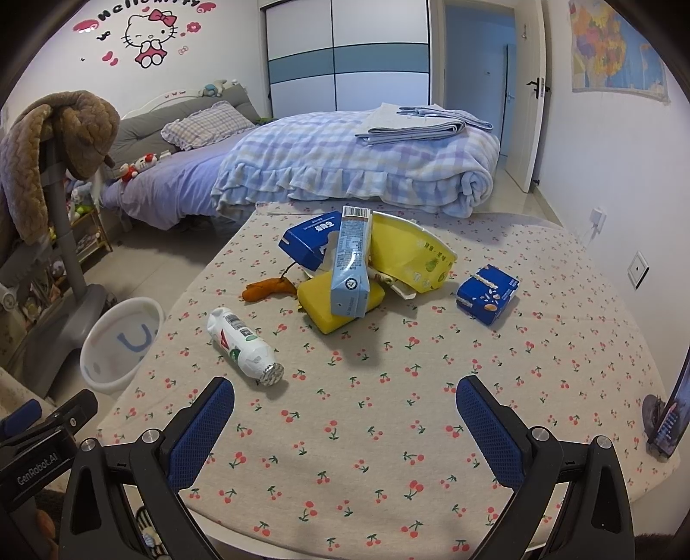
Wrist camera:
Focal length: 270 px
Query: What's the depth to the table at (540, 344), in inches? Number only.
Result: 10.5
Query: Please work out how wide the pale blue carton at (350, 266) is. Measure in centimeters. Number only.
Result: 3.2
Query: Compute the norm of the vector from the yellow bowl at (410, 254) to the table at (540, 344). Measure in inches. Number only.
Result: 7.9
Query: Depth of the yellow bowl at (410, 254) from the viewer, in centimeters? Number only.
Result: 30.8
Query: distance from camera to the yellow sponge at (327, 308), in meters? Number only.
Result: 0.277
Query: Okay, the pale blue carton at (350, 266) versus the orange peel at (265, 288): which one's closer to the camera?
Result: pale blue carton
